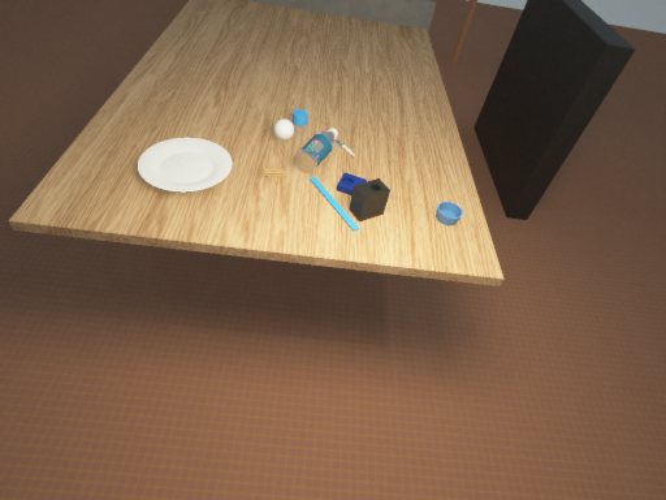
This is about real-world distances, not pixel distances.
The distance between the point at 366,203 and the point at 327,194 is 5 in.
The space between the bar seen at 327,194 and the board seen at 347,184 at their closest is 1 in.
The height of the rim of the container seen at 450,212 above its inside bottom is 1 in.
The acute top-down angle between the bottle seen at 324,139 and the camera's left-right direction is 65°.
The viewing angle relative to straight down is 44°.
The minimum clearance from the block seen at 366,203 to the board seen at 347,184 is 1 in.
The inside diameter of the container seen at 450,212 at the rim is 2 in.
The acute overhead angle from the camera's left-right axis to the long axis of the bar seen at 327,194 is 58°.
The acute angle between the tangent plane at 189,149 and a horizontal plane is 13°.
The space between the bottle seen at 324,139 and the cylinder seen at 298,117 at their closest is 4 in.
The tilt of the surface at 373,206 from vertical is 0°.
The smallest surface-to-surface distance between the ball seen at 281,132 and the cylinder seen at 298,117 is 2 in.
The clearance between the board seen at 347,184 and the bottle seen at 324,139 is 3 in.
